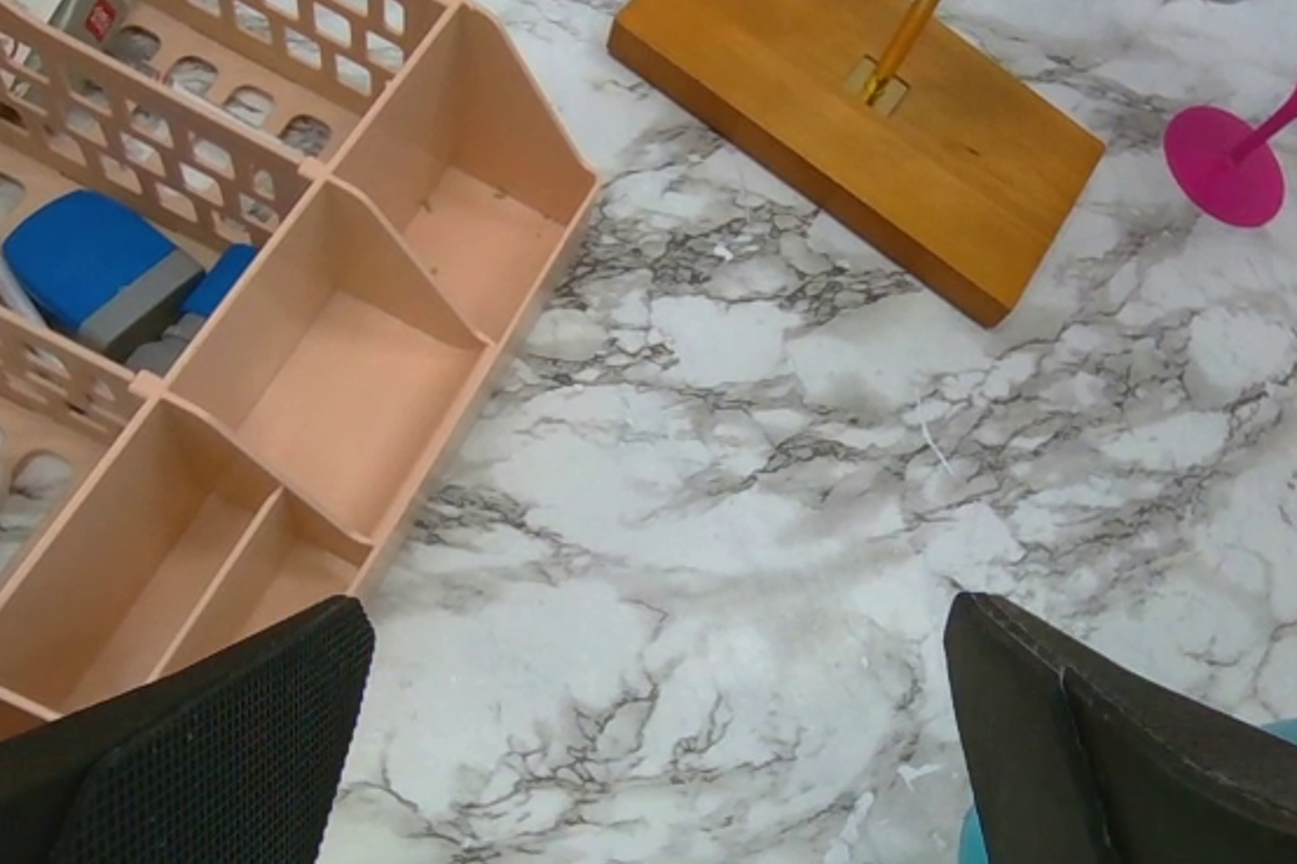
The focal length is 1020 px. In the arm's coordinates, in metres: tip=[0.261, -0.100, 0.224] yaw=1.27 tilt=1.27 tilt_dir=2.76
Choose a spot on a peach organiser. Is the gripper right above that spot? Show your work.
Peach organiser: pixel (251, 464)
Going straight down, the gripper lands at: (514, 779)
Error right in the picture: about -0.085 m
Error up in the picture: about 0.074 m
Picture right, in the arm's axes = (cos(yaw), sin(yaw)) = (cos(1.27), sin(1.27)) = (0.296, 0.955)
Picture up, in the arm's axes = (-sin(yaw), cos(yaw)) = (-0.955, 0.296)
Move = error right * picture right + error up * picture up = -0.085 * (0.296, 0.955) + 0.074 * (-0.955, 0.296) = (-0.096, -0.059) m
Goal = tip + move = (0.261, -0.100) + (-0.096, -0.059) = (0.165, -0.159) m
Distance to move = sqrt((-0.096)^2 + (-0.059)^2) = 0.113 m
Lined up (within 0.02 m)? 0.113 >= 0.02, so no
